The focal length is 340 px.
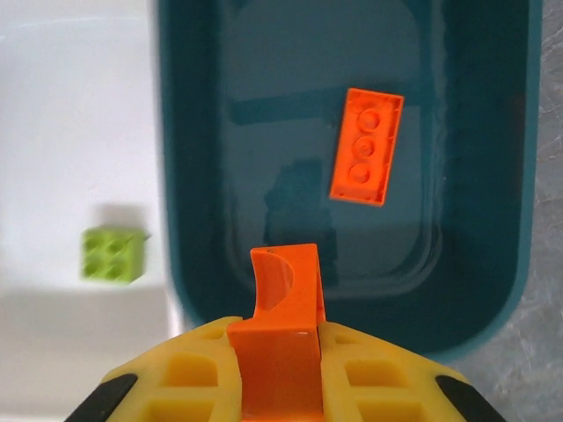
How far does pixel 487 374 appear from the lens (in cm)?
22.5

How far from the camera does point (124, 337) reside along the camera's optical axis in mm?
236

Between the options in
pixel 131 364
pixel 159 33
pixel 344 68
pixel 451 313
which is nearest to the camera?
pixel 131 364

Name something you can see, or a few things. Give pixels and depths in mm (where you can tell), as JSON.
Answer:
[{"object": "flat orange brick", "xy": [366, 144], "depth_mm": 205}, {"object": "small orange plastic brick", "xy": [285, 300]}, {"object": "dark teal rounded plastic tub", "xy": [264, 52], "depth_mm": 213}]

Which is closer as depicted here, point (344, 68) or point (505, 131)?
point (505, 131)

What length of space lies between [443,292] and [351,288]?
0.179ft

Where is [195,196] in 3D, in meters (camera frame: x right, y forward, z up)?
(-0.046, 0.178, 0.006)

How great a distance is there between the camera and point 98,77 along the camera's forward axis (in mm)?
221

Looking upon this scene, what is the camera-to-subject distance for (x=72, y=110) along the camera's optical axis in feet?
0.737

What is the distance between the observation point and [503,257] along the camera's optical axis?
163 millimetres

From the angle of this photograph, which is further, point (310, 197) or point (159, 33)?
point (310, 197)

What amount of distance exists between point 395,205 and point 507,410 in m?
0.158

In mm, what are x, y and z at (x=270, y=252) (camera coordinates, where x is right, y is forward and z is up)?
(-4, 104, -14)

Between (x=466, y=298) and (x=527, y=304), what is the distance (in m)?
0.072

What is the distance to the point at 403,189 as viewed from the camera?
213mm

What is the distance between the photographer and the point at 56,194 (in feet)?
0.759

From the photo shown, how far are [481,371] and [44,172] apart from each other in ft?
1.054

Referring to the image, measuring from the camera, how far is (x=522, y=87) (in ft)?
0.491
